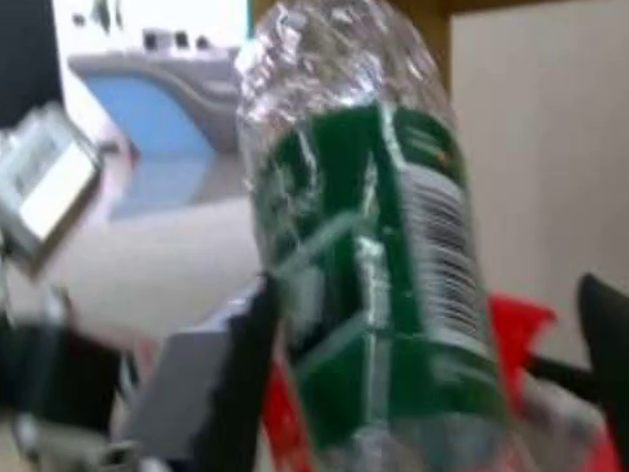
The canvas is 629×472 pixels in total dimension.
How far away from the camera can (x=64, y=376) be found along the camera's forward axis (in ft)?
0.710

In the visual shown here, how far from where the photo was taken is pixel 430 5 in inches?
42.11

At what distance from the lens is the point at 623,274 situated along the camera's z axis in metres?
1.211

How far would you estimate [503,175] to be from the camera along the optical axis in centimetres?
140.0

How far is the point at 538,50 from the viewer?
1.303 m

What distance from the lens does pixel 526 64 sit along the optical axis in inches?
52.24

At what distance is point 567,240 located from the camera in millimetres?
1302
